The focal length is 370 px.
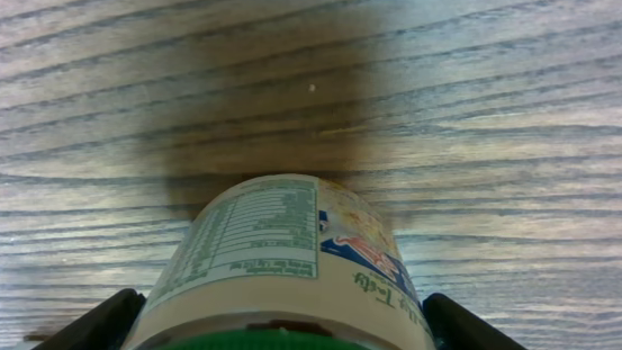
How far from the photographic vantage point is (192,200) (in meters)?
0.112

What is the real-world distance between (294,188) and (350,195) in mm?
19

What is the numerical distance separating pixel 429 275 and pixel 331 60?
0.077 meters

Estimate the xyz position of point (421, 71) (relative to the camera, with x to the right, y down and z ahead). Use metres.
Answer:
(0.029, -0.028, 0.099)

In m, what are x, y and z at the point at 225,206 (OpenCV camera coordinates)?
(-0.023, 0.008, 0.096)

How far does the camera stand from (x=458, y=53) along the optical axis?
0.097 m

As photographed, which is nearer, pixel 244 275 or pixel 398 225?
pixel 244 275

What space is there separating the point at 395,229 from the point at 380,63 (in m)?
0.051

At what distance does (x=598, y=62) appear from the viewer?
9.9 cm

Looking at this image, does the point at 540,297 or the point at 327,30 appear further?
the point at 540,297

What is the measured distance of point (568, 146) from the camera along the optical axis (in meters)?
0.107

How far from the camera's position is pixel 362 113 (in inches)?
4.05

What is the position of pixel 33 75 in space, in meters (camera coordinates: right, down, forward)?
(-0.078, -0.028, 0.097)

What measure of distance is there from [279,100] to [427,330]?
67mm

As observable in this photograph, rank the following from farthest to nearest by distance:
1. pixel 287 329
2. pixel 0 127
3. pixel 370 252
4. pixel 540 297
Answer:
pixel 540 297 > pixel 0 127 > pixel 370 252 > pixel 287 329

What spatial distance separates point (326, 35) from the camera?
95mm

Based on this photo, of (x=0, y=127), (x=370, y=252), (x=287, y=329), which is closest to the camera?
(x=287, y=329)

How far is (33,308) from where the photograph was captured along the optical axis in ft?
0.422

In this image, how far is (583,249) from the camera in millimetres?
120

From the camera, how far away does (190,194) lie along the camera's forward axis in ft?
0.366

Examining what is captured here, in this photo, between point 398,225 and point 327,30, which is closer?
point 327,30

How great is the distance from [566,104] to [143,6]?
0.116m

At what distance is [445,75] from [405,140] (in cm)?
2.0
